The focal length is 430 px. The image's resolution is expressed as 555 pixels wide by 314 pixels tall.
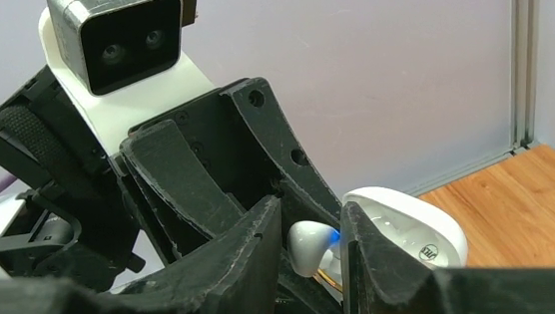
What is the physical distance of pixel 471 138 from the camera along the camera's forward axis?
2.607ft

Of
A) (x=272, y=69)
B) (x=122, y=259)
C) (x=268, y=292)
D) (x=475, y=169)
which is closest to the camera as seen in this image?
(x=268, y=292)

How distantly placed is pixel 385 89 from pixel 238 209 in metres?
0.59

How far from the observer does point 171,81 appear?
0.656ft

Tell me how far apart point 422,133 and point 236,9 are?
0.40 m

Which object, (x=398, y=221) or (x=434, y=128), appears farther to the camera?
(x=434, y=128)

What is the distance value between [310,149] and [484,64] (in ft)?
1.11

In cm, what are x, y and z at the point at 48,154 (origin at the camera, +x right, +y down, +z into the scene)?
(-12.1, -0.2, 24.4)

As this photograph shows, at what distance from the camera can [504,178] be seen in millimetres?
721

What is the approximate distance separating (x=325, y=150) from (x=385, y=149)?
4.58 inches

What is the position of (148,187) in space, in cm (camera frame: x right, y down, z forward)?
(-5.0, 1.2, 17.4)

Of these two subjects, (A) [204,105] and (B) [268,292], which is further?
(A) [204,105]

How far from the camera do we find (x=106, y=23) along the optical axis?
159 millimetres

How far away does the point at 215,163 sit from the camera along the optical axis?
0.20 m

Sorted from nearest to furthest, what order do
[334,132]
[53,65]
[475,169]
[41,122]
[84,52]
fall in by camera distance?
[84,52], [53,65], [41,122], [334,132], [475,169]

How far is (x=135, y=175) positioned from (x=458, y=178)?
711mm

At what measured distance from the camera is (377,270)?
81mm

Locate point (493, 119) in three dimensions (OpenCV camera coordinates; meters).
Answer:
(0.416, -0.073, 0.781)

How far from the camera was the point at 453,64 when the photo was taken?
2.299ft

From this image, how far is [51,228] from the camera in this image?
285 millimetres

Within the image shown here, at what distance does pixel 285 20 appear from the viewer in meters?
0.62

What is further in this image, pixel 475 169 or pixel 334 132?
pixel 475 169

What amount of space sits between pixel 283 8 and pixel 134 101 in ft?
1.51
